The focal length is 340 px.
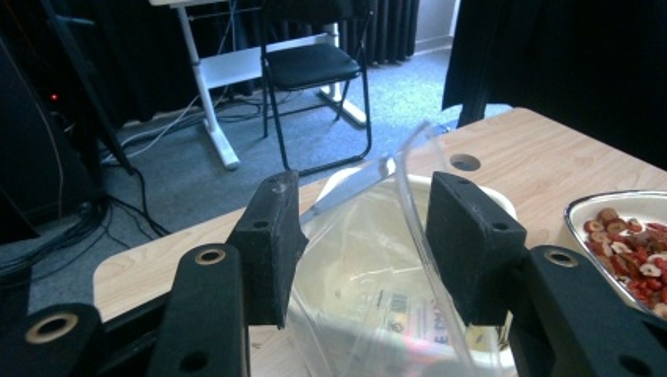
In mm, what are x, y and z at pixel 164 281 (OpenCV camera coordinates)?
(-199, 109, 400)

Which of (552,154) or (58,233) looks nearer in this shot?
(552,154)

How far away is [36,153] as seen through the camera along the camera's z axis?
41.29 inches

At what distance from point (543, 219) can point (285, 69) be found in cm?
115.2

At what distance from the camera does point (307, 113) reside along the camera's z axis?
1962mm

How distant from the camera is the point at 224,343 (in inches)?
1.99

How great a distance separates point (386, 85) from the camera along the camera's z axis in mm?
2229

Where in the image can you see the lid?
[378, 259]

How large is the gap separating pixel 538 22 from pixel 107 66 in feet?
6.35

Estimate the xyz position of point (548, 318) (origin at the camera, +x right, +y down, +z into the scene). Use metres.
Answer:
(0.038, 0.023, 0.060)

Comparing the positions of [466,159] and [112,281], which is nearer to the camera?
[112,281]

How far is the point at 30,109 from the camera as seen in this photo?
98.6 centimetres

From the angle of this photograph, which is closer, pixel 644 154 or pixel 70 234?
pixel 644 154

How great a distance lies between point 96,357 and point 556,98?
149.2cm

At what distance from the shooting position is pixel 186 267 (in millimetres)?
67

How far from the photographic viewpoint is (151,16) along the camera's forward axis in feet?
5.43

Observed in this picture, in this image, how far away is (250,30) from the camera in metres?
1.86

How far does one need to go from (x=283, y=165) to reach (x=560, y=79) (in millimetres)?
1119
